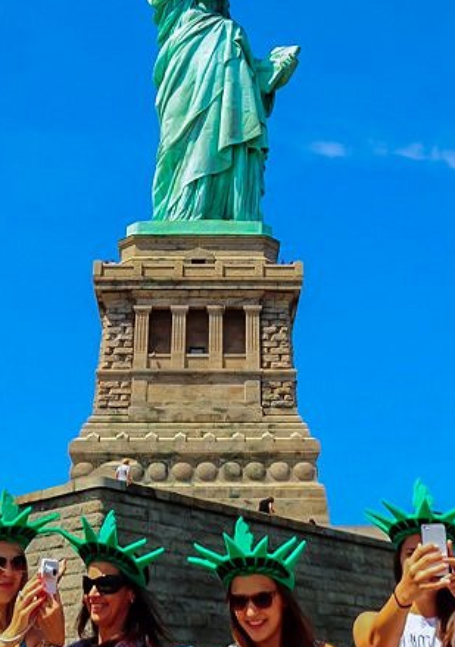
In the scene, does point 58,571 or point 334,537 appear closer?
point 58,571

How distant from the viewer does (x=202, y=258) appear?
29.0m

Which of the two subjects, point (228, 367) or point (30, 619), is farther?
point (228, 367)

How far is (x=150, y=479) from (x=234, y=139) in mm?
13626

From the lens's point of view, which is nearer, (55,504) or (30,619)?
(30,619)

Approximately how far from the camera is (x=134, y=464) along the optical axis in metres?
24.3

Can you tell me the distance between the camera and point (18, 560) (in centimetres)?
416

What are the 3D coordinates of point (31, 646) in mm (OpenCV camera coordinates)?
(-829, 1365, 3969)

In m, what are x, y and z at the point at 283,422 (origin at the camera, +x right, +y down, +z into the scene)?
(1.57, 2.76, 26.28)

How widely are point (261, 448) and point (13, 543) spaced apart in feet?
70.0

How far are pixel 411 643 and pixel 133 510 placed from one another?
10.8 m

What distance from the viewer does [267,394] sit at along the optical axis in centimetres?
2682

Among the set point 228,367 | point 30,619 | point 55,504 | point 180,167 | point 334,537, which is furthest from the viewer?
point 180,167

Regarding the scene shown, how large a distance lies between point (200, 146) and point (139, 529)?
20764 millimetres

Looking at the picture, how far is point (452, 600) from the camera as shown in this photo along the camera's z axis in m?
3.90

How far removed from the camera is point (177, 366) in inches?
1070

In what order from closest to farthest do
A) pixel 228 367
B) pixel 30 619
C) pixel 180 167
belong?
pixel 30 619 < pixel 228 367 < pixel 180 167

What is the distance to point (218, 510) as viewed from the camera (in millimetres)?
15519

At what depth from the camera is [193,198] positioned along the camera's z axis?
31954mm

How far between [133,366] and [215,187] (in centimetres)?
813

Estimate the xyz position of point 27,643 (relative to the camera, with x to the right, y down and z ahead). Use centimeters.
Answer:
(-85, 135, 397)

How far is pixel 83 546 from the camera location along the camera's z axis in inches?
163

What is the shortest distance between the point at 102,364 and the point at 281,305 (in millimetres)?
5591
